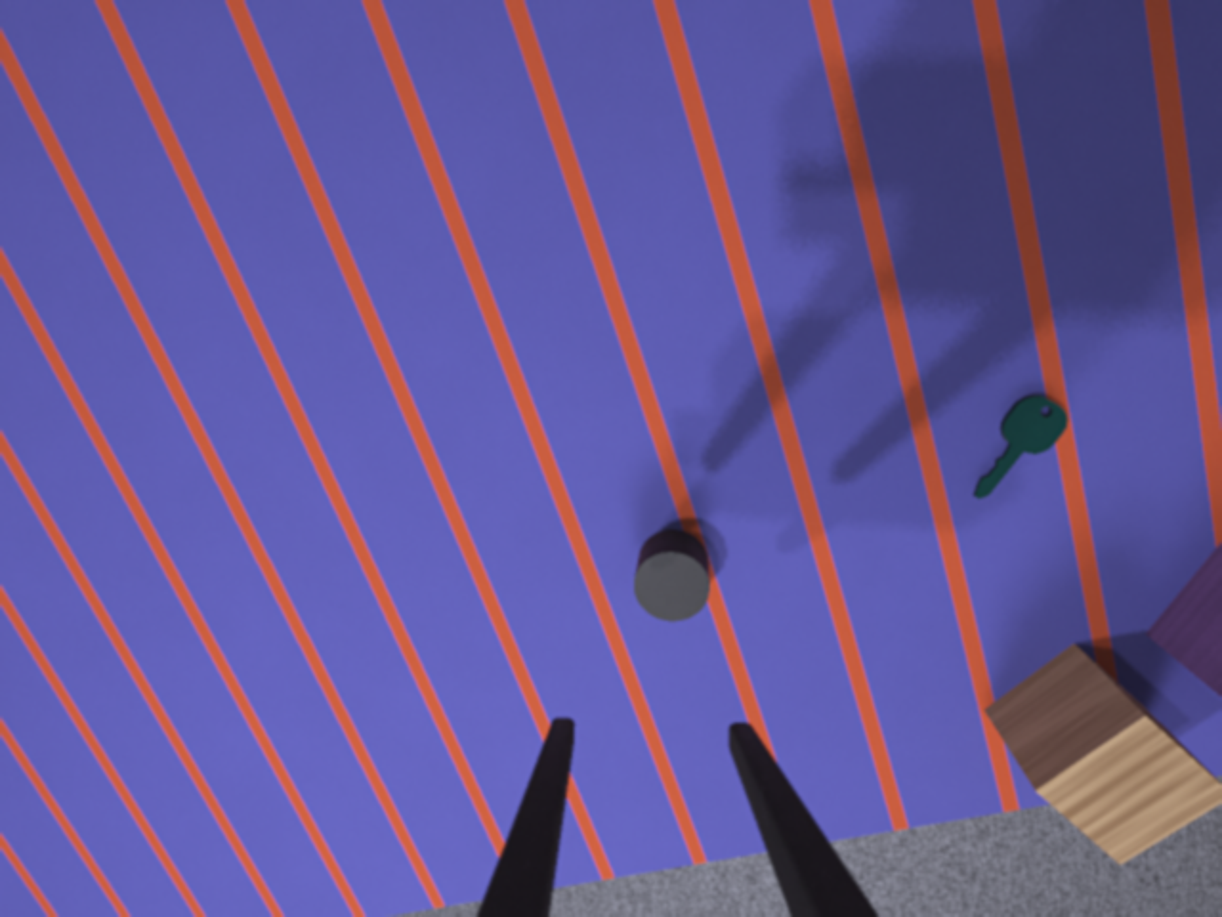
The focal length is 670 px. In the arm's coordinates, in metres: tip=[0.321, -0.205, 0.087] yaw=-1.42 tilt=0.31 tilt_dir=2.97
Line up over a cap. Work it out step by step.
Cap: pixel (673, 575)
Spot straight below the gripper: (666, 562)
Error right in the image ≈ 0.002 m
Error up in the image ≈ -0.004 m
Image right, in the arm's axes = (cos(yaw), sin(yaw)) = (cos(-1.42), sin(-1.42)) = (0.150, -0.989)
Image up, in the arm's axes = (-sin(yaw), cos(yaw)) = (0.989, 0.150)
Move = error right × image right + error up × image up = 0.002 × (0.150, -0.989) + (-0.004) × (0.989, 0.150) = (-0.004, -0.003) m
Target = tip + move = (0.321, -0.205) + (-0.004, -0.003) = (0.317, -0.208) m
Length of the move = √((-0.004)² + (-0.003)²) = 0.005 m
Lined up before the move (within 0.02 m)? 0.005 < 0.02, so yes
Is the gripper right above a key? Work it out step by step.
Key: pixel (1024, 436)
Spot straight below the gripper: (666, 562)
Error right in the image ≈ 0.125 m
Error up in the image ≈ 0.051 m
Image right, in the arm's axes = (cos(yaw), sin(yaw)) = (cos(-1.42), sin(-1.42)) = (0.150, -0.989)
Image up, in the arm's axes = (-sin(yaw), cos(yaw)) = (0.989, 0.150)
Move = error right × image right + error up × image up = 0.125 × (0.150, -0.989) + 0.051 × (0.989, 0.150) = (0.069, -0.116) m
Target = tip + move = (0.321, -0.205) + (0.069, -0.116) = (0.390, -0.321) m
Length of the move = √(0.069² + (-0.116)²) = 0.135 m
Lined up (within 0.02 m)? 0.135 ≥ 0.02, so no
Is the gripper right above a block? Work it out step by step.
Block: pixel (1102, 755)
Spot straight below the gripper: (666, 562)
Error right in the image ≈ 0.151 m
Error up in the image ≈ -0.049 m
Image right, in the arm's axes = (cos(yaw), sin(yaw)) = (cos(-1.42), sin(-1.42)) = (0.150, -0.989)
Image up, in the arm's axes = (-sin(yaw), cos(yaw)) = (0.989, 0.150)
Move = error right × image right + error up × image up = 0.151 × (0.150, -0.989) + (-0.049) × (0.989, 0.150) = (-0.026, -0.157) m
Target = tip + move = (0.321, -0.205) + (-0.026, -0.157) = (0.295, -0.362) m
Length of the move = √((-0.026)² + (-0.157)²) = 0.159 m
Lined up (within 0.02 m)? 0.159 ≥ 0.02, so no
